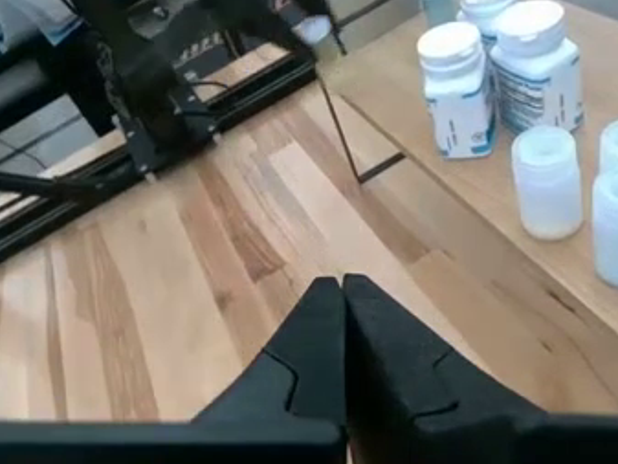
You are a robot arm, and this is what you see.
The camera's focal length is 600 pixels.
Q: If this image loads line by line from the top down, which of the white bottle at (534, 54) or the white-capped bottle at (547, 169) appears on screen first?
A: the white bottle
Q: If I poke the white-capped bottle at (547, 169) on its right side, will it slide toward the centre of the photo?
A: yes
